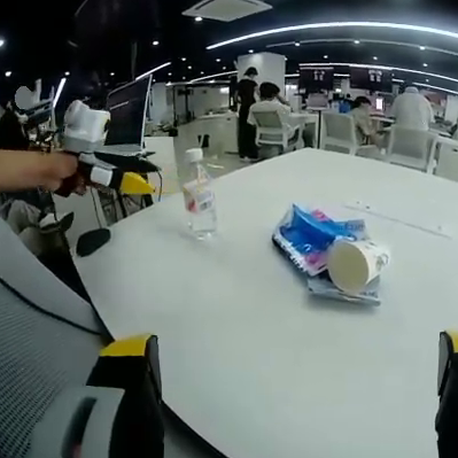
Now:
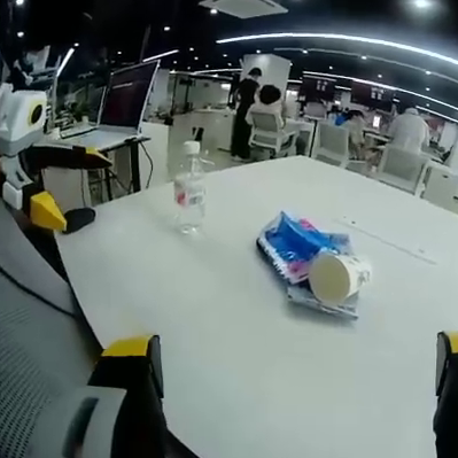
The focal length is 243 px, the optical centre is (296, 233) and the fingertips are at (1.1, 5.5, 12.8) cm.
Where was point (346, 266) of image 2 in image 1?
[363, 252]
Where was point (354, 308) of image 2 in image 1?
[375, 293]
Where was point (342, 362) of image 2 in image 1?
[367, 349]
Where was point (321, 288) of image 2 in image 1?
[341, 277]
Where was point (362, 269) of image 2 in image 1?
[379, 253]
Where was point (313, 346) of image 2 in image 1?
[337, 336]
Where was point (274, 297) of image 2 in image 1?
[294, 292]
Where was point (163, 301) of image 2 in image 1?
[183, 307]
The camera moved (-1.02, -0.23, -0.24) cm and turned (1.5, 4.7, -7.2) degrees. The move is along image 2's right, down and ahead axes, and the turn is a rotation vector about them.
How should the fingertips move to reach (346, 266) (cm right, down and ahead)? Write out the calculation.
Match in image 1: (363, 252)
Lens distortion: small
With the camera's turn undone = (363, 252) rotated by (-1.5, -4.7, 7.2) degrees = (339, 265)
Shift in x = 339 - 346 = -7 px, too small to triangulate
Depth ≈ 31.1 cm
Right of the camera = (x - centre x) × depth / focal length = (346 - 296) × 31.1 / 243 = 6.4 cm
Down from the camera = (y - centre y) × depth / focal length = (266 - 233) × 31.1 / 243 = 4.2 cm
Offset = (right, down, depth) - fingertips = (6.4, 4.2, 31.1) - (1.1, 5.5, 12.8) = (5.3, -1.3, 18.3) cm
If I closed now, would that point be between the fingertips? no
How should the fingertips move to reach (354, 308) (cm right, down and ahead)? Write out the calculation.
Match in image 1: (375, 293)
Lens distortion: small
With the camera's turn undone = (375, 293) rotated by (-1.5, -4.7, 7.2) degrees = (346, 306)
Shift in x = 346 - 354 = -8 px, too small to triangulate
Depth ≈ 34.7 cm
Right of the camera ≈ 8.6 cm
Down from the camera ≈ 11.2 cm
Offset = (right, down, depth) - fingertips = (8.6, 11.2, 34.7) - (1.1, 5.5, 12.8) = (7.5, 5.7, 21.9) cm
If I closed now, would that point be between the fingertips? no
